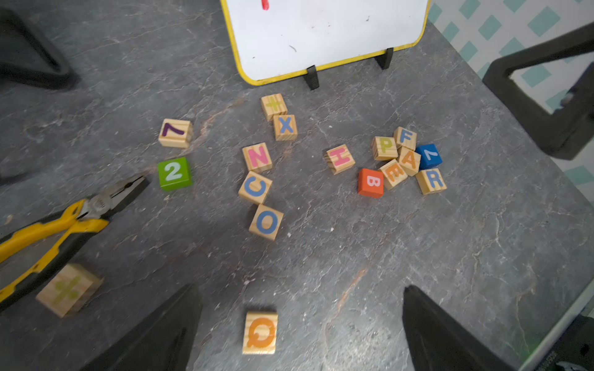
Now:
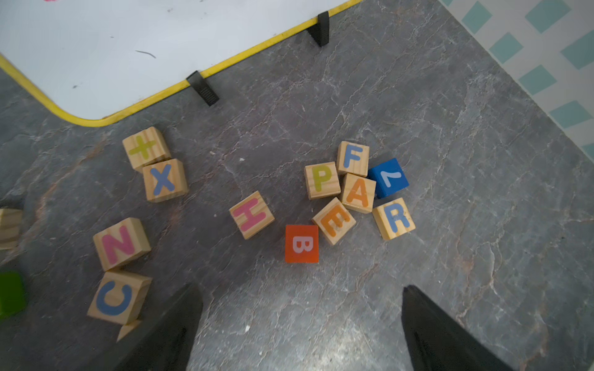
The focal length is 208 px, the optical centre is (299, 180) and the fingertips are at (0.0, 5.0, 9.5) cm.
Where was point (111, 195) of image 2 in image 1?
[247, 130]
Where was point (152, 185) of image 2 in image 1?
[279, 126]
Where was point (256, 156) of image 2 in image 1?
[339, 126]
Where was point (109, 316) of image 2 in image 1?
[252, 196]
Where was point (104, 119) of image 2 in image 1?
[257, 81]
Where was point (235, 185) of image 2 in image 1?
[326, 141]
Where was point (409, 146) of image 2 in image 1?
[440, 141]
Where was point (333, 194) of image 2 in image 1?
[393, 157]
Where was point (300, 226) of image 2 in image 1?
[371, 170]
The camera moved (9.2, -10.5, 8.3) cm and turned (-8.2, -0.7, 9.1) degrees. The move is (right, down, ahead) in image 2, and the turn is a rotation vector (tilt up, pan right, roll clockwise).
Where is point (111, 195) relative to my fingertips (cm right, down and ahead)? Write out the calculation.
Match in image 1: (247, 130)
Lens distortion: small
Without the rotation = (247, 130) rotated by (8.2, 0.7, -9.1) degrees = (238, 107)
Disparity in x = 238 - 111 = 127 px
Pixels from centre = 238 - 299 = -61 px
Depth = (focal length * move right - pixels from centre * move ahead) / disparity = (208 * 9.2 - (-61) * 8.3) / 127 = (1913.6 - (-506.3)) / 127 = 2419.9 / 127 = 19.1 cm
Right of the camera = (x - centre x) * depth / focal length = (111 - 299) * 19.1 / 208 = -17.3 cm
Down from the camera = (y - centre y) * depth / focal length = (195 - 180) * 19.1 / 208 = 1.4 cm
Offset = (right, down, depth) - fingertips = (-17.3, 1.4, 19.1) - (0.0, 5.0, 9.5) = (-17.3, -3.6, 9.6) cm
Between the fingers? no
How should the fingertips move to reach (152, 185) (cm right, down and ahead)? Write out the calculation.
Match in image 1: (279, 126)
Lens distortion: small
Without the rotation = (279, 126) rotated by (8.2, 0.7, -9.1) degrees = (270, 97)
Disparity in x = 270 - 152 = 118 px
Pixels from centre = 270 - 299 = -29 px
Depth = (focal length * move right - pixels from centre * move ahead) / disparity = (208 * 9.2 - (-29) * 8.3) / 118 = (1913.6 - (-240.7)) / 118 = 2154.3 / 118 = 18.3 cm
Right of the camera = (x - centre x) * depth / focal length = (152 - 299) * 18.3 / 208 = -12.9 cm
Down from the camera = (y - centre y) * depth / focal length = (185 - 180) * 18.3 / 208 = 0.4 cm
Offset = (right, down, depth) - fingertips = (-12.9, 0.4, 18.3) - (0.0, 5.0, 9.5) = (-12.9, -4.6, 8.8) cm
Between the fingers? no
